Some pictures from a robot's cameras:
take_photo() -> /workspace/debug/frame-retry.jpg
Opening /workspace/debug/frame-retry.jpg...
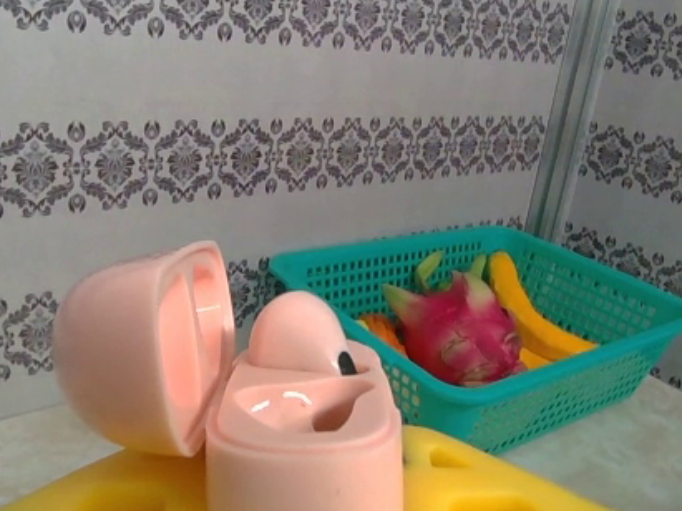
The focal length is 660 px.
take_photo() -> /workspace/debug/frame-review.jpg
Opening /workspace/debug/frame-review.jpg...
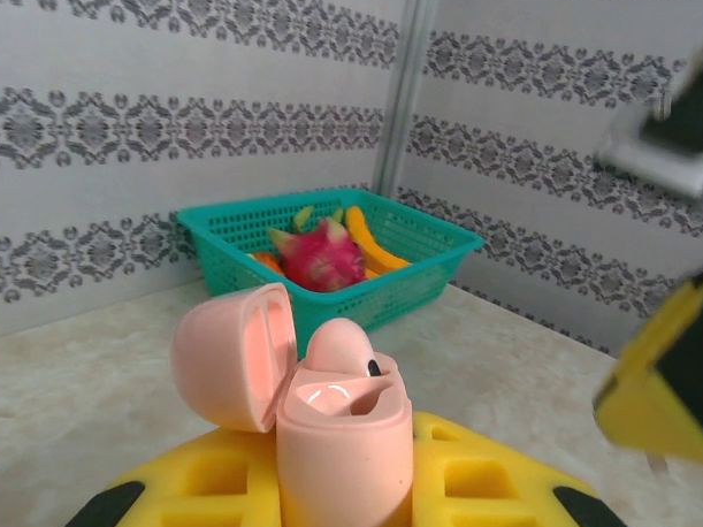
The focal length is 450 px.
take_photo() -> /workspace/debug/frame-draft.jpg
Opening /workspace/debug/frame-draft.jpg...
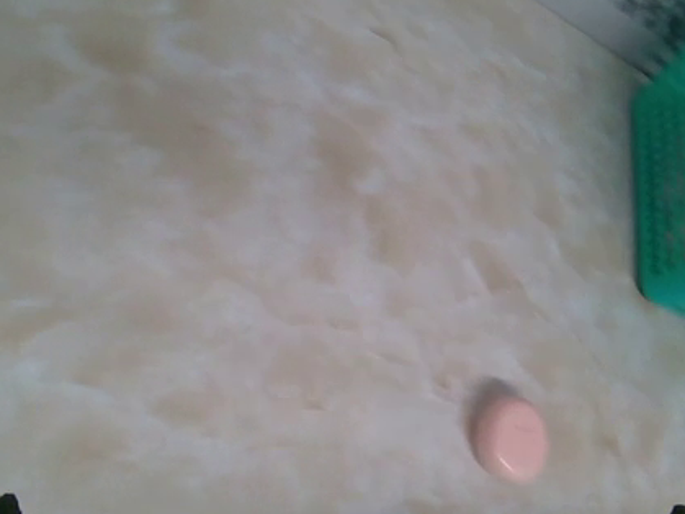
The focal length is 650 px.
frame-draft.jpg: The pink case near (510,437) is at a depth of 358 mm.
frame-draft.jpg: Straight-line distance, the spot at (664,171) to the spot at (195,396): 404 mm.
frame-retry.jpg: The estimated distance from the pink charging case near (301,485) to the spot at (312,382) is 19 mm.
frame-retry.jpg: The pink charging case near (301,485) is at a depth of 59 mm.
